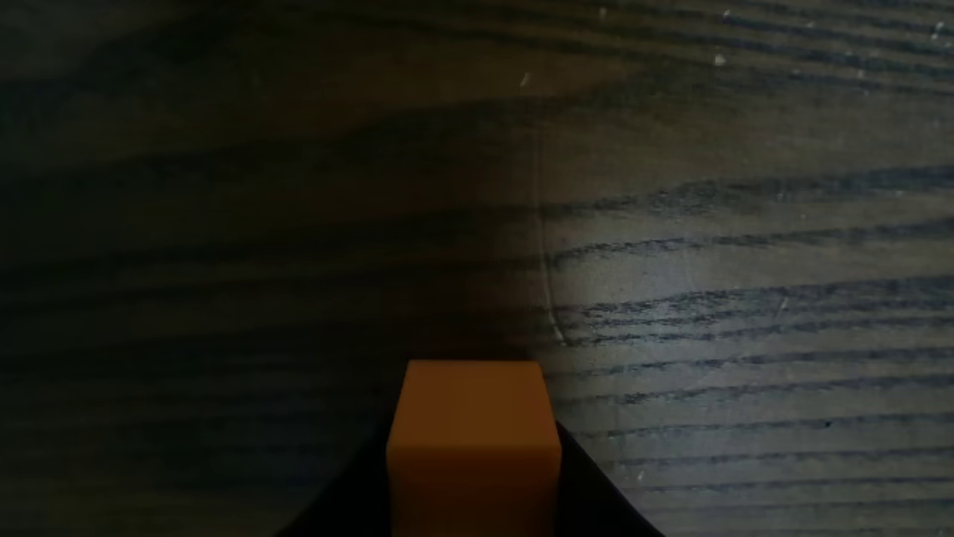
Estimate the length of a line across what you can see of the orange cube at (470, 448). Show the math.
Actual size: about 2.6 cm
Endpoints: (388, 448), (559, 448)
Apparent size = 559 - 388 = 171 px
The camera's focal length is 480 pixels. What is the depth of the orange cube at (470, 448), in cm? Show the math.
Depth = focal length * actual size / apparent size = 480 * 2.6 / 171 = 7.3 cm
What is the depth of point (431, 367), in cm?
9.3
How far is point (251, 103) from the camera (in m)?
0.081
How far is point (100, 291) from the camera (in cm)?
8.9
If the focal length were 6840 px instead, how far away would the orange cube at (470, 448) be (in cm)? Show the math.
Depth = focal length * actual size / apparent size = 6840 * 2.6 / 171 = 104.0 cm
